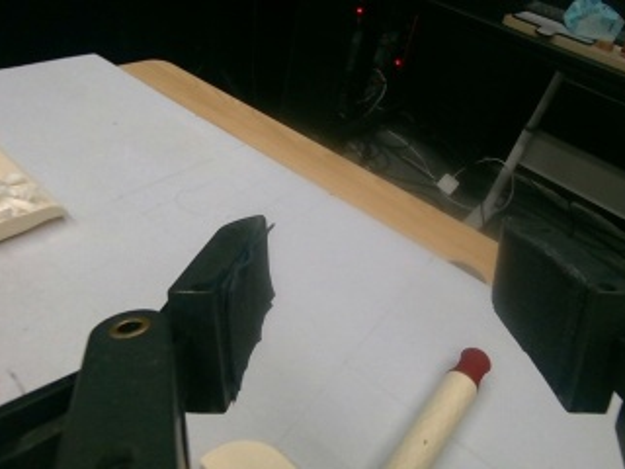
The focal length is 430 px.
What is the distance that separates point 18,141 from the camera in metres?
0.41

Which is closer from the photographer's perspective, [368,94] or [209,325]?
[209,325]

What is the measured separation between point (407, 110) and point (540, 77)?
683 millimetres

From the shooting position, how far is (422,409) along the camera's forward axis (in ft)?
0.89

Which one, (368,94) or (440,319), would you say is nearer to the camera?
(440,319)

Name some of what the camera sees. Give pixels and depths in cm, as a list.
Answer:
- handle (438, 409): 24.9 cm

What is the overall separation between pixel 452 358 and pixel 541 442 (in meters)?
0.08

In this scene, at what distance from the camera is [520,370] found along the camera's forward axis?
0.30 metres

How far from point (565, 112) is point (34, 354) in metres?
1.57

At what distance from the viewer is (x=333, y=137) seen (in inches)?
69.15

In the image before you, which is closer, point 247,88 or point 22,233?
point 22,233

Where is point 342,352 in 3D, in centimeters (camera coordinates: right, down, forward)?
(2.2, 8.2, 29.5)

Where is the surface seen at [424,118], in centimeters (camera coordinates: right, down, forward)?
(51.2, -52.9, 189.5)

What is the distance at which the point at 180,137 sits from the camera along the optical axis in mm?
467

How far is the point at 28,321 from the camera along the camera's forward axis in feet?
0.91

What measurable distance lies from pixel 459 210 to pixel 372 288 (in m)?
1.40

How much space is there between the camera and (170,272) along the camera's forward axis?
1.068 feet

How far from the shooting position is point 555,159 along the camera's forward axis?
1446mm
